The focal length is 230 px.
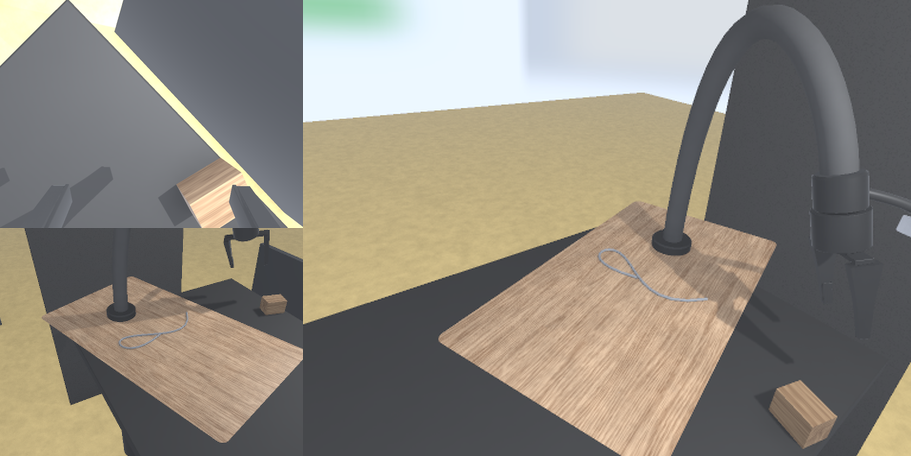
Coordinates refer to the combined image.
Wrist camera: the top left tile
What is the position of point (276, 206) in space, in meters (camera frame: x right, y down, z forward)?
(0.651, 0.483, 1.187)

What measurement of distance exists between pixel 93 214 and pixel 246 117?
0.369 metres

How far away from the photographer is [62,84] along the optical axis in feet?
0.702

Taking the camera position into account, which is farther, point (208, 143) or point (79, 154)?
point (208, 143)

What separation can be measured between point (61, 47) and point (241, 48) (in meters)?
0.215

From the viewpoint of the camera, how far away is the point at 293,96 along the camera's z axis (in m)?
0.283

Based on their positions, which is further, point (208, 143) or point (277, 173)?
point (208, 143)

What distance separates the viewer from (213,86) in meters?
0.483

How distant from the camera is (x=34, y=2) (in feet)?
2.629

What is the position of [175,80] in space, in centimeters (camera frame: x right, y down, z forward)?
(7.6, -10.7, 71.4)

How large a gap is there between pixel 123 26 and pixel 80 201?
0.570m

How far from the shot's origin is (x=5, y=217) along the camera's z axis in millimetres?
224

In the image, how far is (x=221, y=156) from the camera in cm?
106.7

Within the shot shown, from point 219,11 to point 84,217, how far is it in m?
0.274

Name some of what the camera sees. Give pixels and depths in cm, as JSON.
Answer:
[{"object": "block", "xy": [212, 193], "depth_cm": 22.0}]

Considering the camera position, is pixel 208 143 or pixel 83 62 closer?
pixel 83 62

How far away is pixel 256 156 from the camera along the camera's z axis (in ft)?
2.237

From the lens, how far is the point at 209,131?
99.0 centimetres
